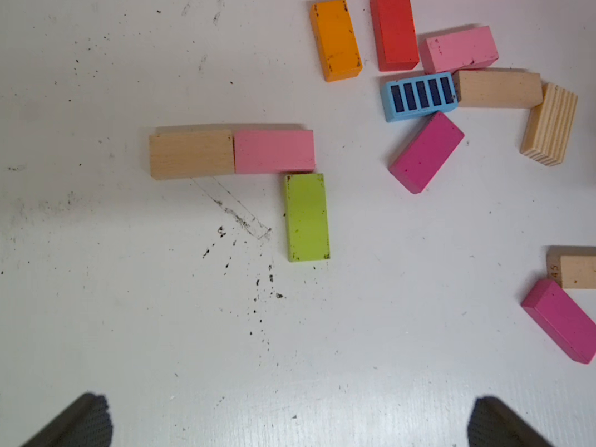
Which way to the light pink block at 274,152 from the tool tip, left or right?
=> Should be left.
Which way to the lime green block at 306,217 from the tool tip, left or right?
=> Should be right.
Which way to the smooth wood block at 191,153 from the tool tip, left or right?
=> Should be left.
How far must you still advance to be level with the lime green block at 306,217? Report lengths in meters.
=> The lime green block at 306,217 is 0.174 m ahead.
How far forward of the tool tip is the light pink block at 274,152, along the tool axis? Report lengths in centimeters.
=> It's 19.8 cm.
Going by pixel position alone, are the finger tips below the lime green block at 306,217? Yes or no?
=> Yes.
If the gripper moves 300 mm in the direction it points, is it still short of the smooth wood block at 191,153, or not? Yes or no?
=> no
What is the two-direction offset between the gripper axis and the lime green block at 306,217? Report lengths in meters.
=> Shift 0.010 m right and 0.043 m down.
